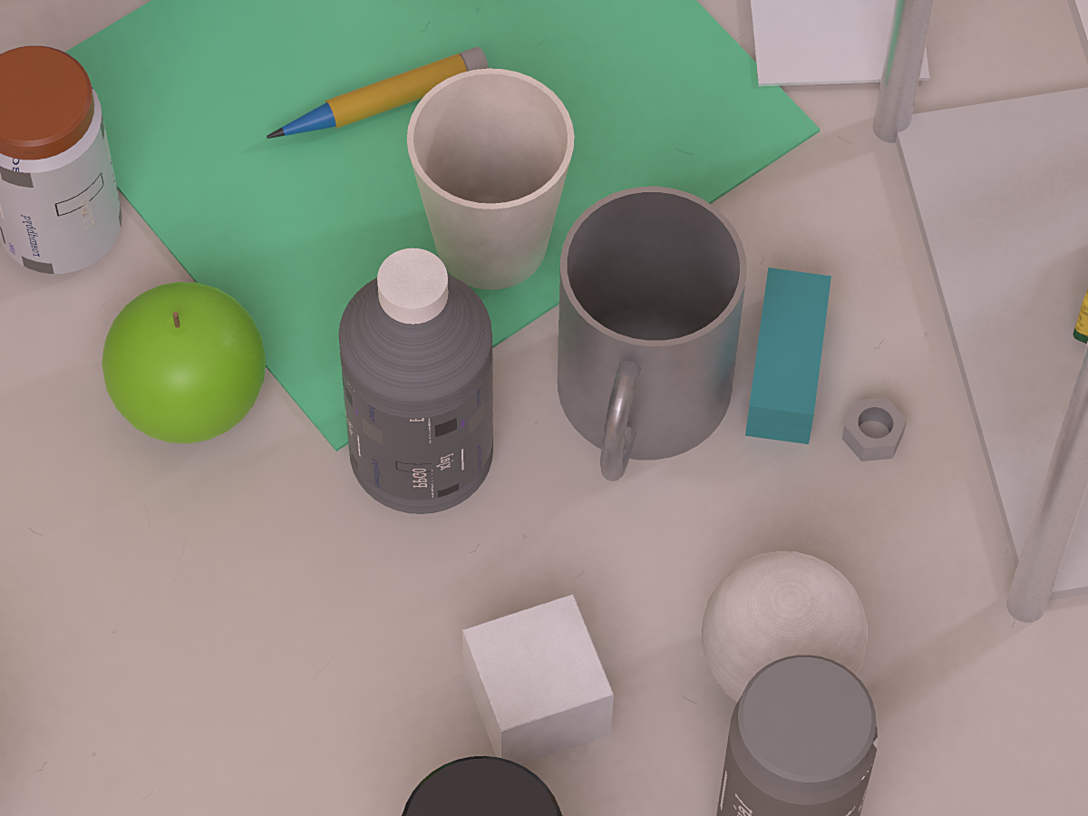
Not the length, the width: how wide is the block near (538, 681)?

0.06 meters

For a two-finger grasp, how wide is the nut near (881, 415)?

0.03 meters

What is the depth value of the block near (538, 681)?

1.44 meters

How far is the ball near (781, 617) from the nut near (881, 415)?

0.16 meters

